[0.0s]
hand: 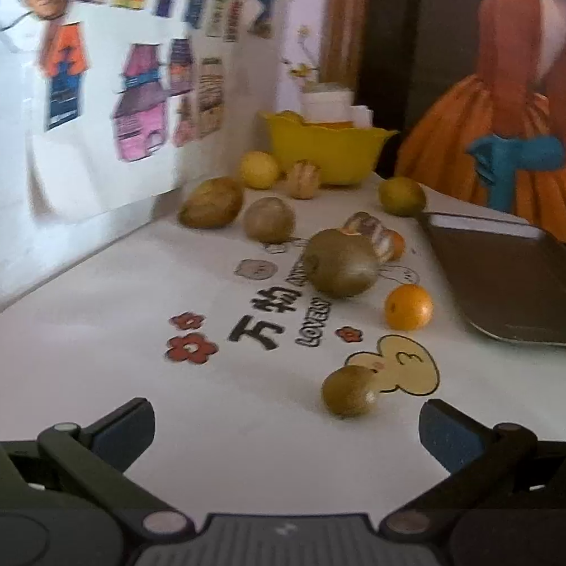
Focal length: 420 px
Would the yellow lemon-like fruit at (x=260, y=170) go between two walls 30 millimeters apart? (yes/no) no
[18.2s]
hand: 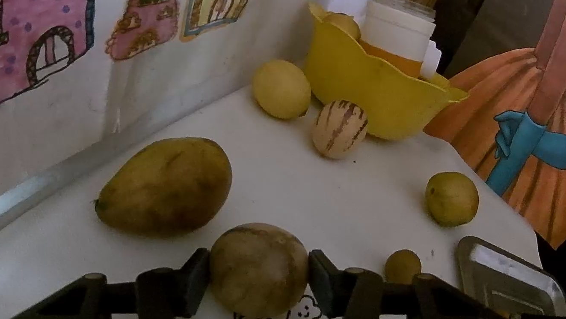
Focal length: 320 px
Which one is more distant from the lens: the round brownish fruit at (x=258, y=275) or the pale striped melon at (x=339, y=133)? the pale striped melon
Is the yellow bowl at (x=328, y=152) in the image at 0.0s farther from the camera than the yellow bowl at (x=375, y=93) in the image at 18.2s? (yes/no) yes
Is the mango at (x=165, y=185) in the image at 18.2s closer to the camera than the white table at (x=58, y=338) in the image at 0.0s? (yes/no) yes
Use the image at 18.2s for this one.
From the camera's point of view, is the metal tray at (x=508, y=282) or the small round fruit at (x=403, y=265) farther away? the metal tray
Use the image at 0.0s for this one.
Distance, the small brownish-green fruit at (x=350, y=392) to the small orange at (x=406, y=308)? about 104 millimeters
